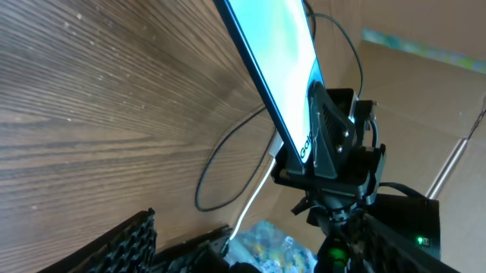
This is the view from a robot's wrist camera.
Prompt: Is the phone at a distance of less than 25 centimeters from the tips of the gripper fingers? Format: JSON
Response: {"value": true}

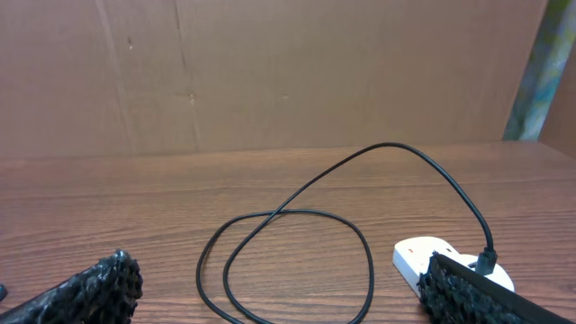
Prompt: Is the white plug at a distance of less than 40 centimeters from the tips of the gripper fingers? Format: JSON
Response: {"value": true}

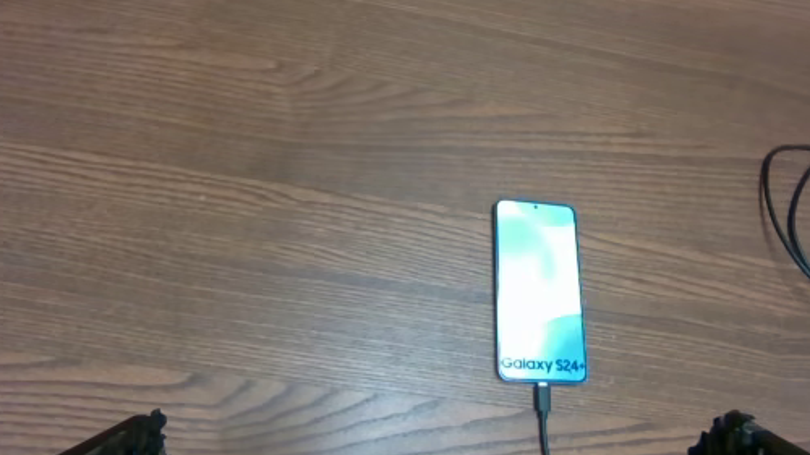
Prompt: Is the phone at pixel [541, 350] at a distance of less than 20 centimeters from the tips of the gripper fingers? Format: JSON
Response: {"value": false}

